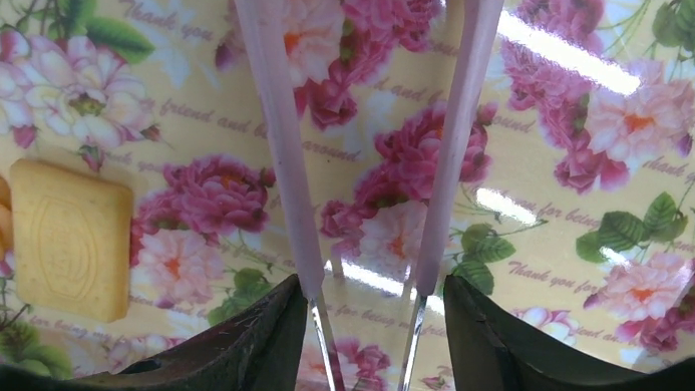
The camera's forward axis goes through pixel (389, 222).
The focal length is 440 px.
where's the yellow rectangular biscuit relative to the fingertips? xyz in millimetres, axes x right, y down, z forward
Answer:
(-97, -25, -13)
